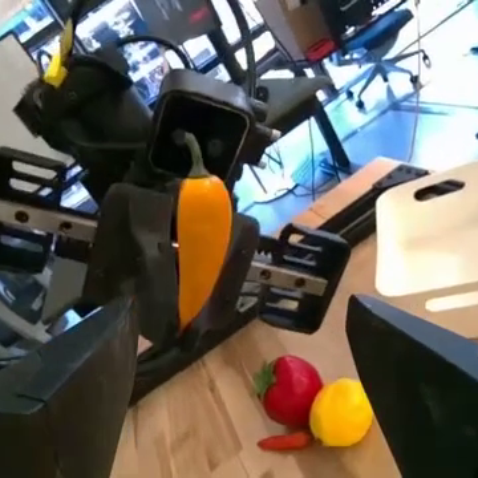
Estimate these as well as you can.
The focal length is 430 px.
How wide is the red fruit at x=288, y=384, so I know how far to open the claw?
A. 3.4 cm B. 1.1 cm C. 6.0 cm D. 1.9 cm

C. 6.0 cm

